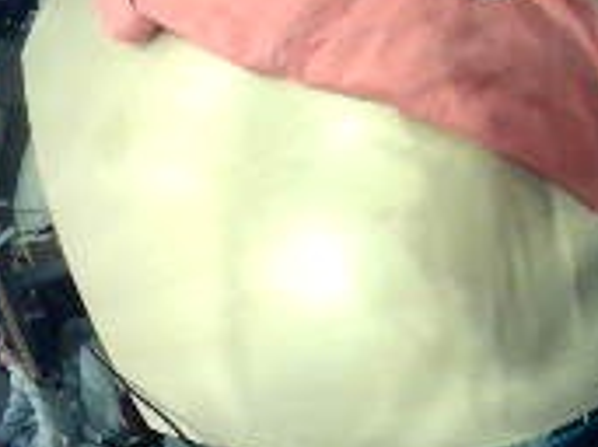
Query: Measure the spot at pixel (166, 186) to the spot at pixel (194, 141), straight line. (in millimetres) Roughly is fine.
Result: 45 millimeters
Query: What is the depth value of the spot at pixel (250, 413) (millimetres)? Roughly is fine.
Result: 194 millimeters
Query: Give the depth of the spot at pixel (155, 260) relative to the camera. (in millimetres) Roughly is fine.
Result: 203 millimeters
